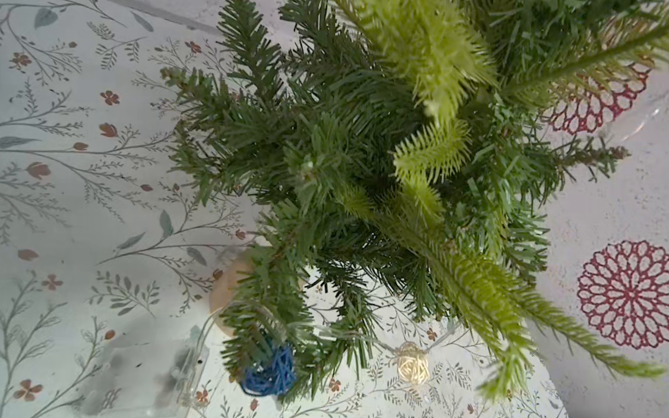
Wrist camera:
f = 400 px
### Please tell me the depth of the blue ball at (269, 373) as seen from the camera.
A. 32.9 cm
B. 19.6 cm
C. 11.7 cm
B.

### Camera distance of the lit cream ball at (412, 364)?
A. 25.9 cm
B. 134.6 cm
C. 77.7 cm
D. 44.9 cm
D.

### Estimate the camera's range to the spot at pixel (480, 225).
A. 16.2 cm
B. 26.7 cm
A.

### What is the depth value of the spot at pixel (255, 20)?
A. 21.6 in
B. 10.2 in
B.

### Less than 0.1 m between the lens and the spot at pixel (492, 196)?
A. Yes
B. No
B.

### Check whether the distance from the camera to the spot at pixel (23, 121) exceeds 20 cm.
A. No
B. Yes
B.

